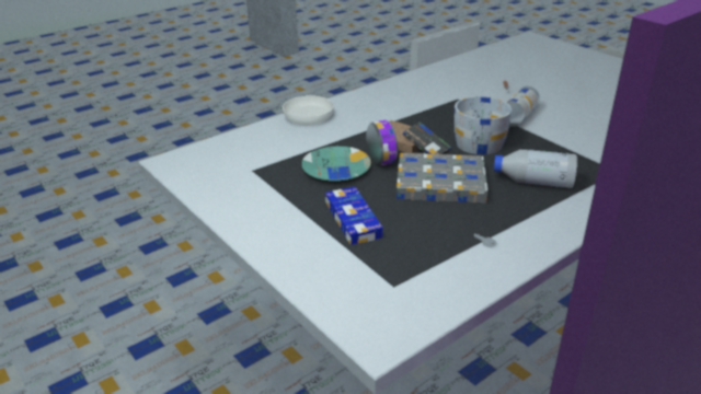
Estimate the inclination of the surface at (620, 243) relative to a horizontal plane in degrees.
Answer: 90
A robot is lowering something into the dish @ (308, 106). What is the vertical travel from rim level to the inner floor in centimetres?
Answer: 2
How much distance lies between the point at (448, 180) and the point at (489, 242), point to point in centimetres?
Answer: 17
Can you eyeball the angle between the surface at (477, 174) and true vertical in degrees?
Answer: 90
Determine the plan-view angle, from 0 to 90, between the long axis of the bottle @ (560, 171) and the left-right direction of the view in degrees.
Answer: 13
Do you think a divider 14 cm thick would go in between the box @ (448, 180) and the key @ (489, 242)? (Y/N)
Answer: N.
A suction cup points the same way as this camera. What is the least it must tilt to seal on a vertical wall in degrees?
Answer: 32
